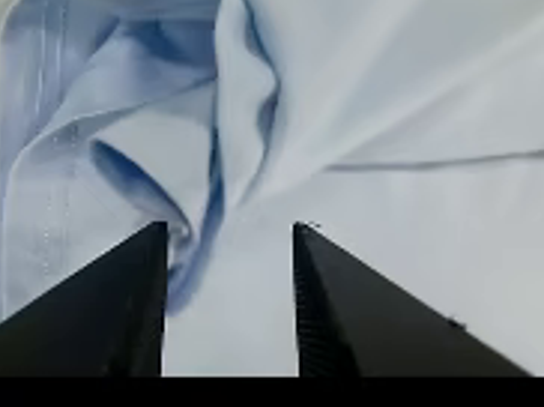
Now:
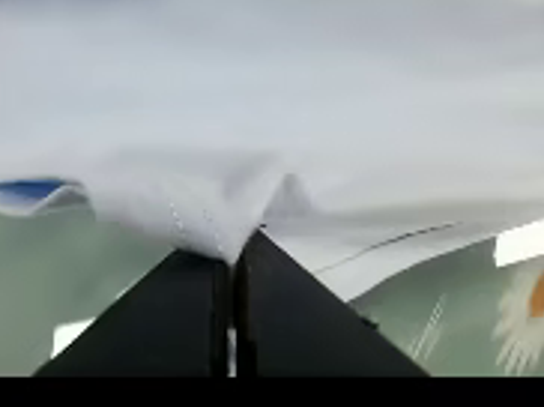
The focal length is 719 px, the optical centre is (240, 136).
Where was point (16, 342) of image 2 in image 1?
out of view
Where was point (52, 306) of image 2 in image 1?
out of view
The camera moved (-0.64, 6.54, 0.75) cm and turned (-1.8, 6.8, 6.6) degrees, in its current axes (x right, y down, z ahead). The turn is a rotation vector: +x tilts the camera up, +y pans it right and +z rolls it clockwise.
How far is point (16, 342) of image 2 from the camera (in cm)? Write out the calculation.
Same point in image 1: out of view, so can't triangulate
Depth by eye ≈ 26.1 cm
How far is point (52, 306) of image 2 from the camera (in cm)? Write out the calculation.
Same point in image 1: out of view, so can't triangulate
Depth by eye ≈ 26.6 cm
